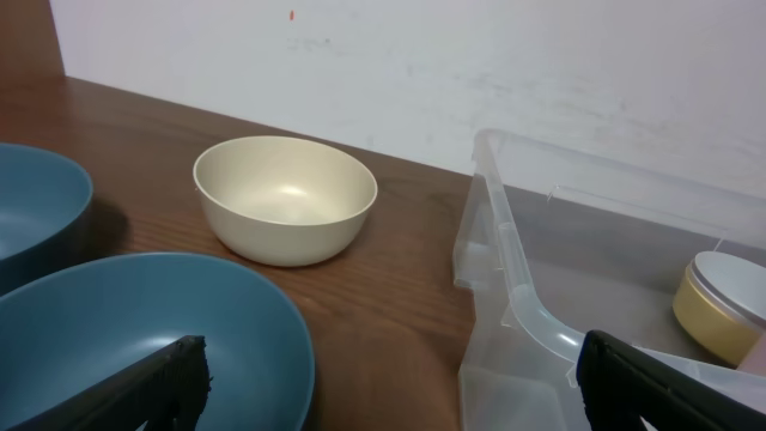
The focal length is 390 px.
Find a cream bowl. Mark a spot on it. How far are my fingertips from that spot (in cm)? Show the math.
Where the fingertips would meet: at (381, 354), depth ≈ 9.5 cm
Cream bowl: at (289, 192), depth ≈ 43.8 cm
Forward = object depth − fingertip depth = 43.8 − 9.5 = 34.3 cm
Right of the fingertips ≈ -10.8 cm
Down from the fingertips ≈ -6.1 cm
Straight-line distance = √(forward² + right² + down²) = √(34.3² + (-10.8)² + (-6.1)²) = 36.5 cm
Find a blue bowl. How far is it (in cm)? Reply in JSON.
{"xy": [93, 316], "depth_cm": 24.1}
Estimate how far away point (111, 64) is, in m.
0.58
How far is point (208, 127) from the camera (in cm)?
55.8
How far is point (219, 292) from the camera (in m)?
0.27
